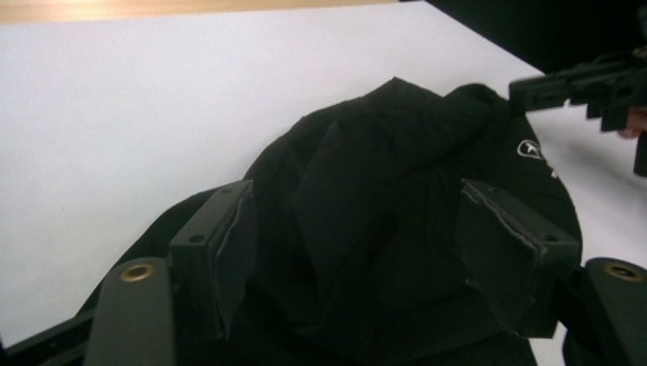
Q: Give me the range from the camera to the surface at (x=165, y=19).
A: Close to 32.1 cm.
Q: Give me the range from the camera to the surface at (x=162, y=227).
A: Close to 16.0 cm.
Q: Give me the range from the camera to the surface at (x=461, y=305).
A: Close to 18.7 cm.
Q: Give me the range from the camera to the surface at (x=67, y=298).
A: Close to 14.4 cm.
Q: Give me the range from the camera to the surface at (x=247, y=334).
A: Close to 15.3 cm.
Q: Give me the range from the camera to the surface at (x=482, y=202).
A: Close to 8.9 cm.
